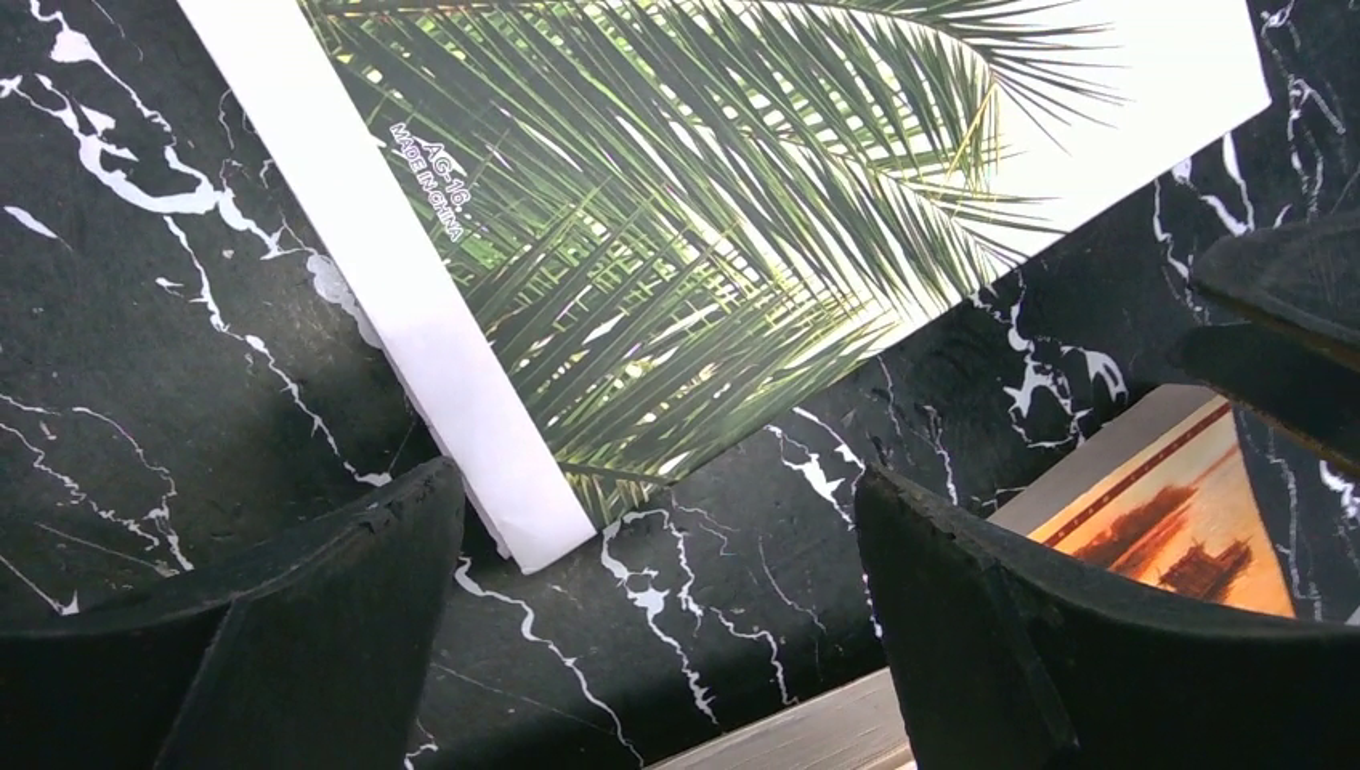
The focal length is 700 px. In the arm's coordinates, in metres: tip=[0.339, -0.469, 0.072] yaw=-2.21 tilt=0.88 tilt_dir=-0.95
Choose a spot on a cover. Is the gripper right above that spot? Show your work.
Cover: pixel (720, 183)
Spot straight below the gripper: (648, 470)
Offset right in the picture: about 0.018 m
Offset up in the picture: about 0.066 m
Picture right, in the arm's axes = (cos(yaw), sin(yaw)) = (cos(-2.21), sin(-2.21)) = (-0.597, -0.803)
Picture up, in the arm's axes = (-sin(yaw), cos(yaw)) = (0.803, -0.597)
Move = offset right * picture right + offset up * picture up = 0.018 * (-0.597, -0.803) + 0.066 * (0.803, -0.597) = (0.042, -0.054) m
Target = tip + move = (0.339, -0.469) + (0.042, -0.054) = (0.381, -0.523) m
Length of the move = sqrt(0.042^2 + (-0.054)^2) = 0.068 m
Lined up (within 0.02 m)? 0.068 >= 0.02, so no
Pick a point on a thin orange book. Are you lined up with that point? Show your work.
Thin orange book: pixel (1141, 506)
Spot straight below the gripper: (648, 470)
Offset right in the picture: about 0.190 m
Offset up in the picture: about -0.027 m
Picture right, in the arm's axes = (cos(yaw), sin(yaw)) = (cos(-2.21), sin(-2.21)) = (-0.597, -0.803)
Picture up, in the arm's axes = (-sin(yaw), cos(yaw)) = (0.803, -0.597)
Move = offset right * picture right + offset up * picture up = 0.190 * (-0.597, -0.803) + (-0.027) * (0.803, -0.597) = (-0.135, -0.136) m
Target = tip + move = (0.339, -0.469) + (-0.135, -0.136) = (0.204, -0.605) m
Length of the move = sqrt((-0.135)^2 + (-0.136)^2) = 0.192 m
Lined up (within 0.02 m)? 0.192 >= 0.02, so no
